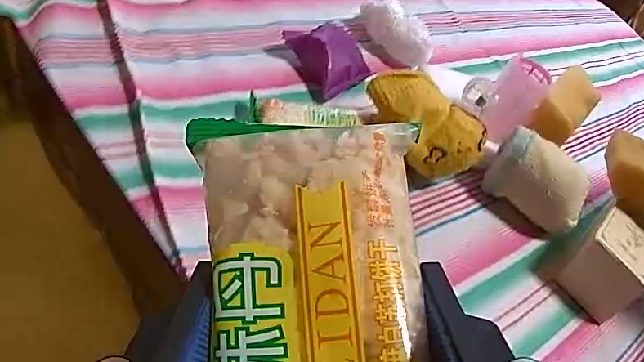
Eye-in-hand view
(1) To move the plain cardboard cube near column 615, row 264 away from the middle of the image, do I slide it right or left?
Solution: right
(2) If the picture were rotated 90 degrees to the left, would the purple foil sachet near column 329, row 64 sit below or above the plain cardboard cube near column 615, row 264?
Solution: below
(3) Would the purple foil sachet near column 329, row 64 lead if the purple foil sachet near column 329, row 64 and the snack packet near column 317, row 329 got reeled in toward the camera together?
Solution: no
